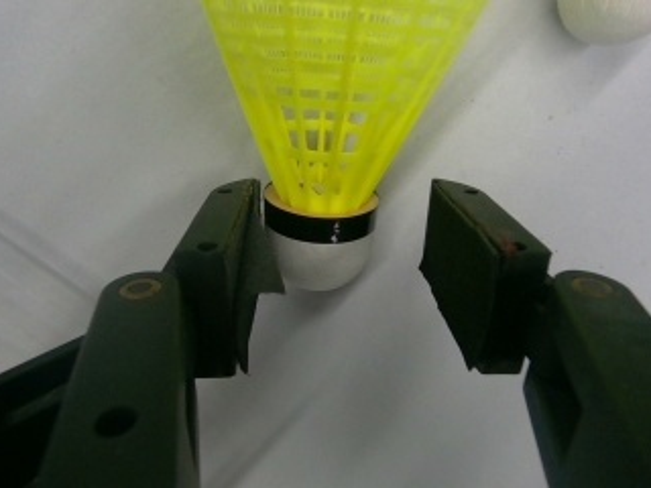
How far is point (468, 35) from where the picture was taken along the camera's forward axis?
115 millimetres

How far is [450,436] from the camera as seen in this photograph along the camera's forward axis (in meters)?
0.139

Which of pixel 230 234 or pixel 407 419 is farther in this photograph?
pixel 407 419

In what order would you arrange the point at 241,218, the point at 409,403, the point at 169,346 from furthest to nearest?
the point at 409,403, the point at 241,218, the point at 169,346

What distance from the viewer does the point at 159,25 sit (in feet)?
0.345

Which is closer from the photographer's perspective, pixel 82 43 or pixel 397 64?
pixel 397 64

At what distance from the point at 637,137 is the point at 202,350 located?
13.1 cm

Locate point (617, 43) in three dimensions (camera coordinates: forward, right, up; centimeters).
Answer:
(10.5, 7.0, 4.8)

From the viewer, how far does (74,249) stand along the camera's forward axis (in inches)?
4.45

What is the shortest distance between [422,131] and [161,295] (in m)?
0.081

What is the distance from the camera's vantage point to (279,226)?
93 mm

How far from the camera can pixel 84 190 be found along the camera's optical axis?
0.362 feet

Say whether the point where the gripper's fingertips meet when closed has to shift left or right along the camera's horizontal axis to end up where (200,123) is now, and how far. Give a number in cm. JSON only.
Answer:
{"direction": "left", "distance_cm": 3.5}

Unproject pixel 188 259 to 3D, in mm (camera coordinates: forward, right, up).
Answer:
(71, -22, -2)

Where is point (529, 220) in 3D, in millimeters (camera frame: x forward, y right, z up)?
(127, 59, 7)

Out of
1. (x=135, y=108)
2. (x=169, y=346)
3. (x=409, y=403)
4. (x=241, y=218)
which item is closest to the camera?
(x=169, y=346)

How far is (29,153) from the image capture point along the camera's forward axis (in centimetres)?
10.7

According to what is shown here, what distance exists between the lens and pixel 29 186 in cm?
10.9

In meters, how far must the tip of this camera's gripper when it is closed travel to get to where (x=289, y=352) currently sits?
0.043

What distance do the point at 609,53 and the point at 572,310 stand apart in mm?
93

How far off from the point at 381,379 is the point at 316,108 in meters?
0.084

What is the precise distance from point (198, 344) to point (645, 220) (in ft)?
0.437

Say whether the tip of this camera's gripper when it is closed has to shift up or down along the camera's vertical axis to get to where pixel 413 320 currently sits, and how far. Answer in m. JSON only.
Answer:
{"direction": "down", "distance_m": 0.027}

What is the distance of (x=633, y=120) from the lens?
0.125 meters

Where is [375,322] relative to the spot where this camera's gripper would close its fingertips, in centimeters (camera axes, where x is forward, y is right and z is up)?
(2.0, 1.1, -2.7)

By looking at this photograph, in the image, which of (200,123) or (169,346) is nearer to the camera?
(169,346)
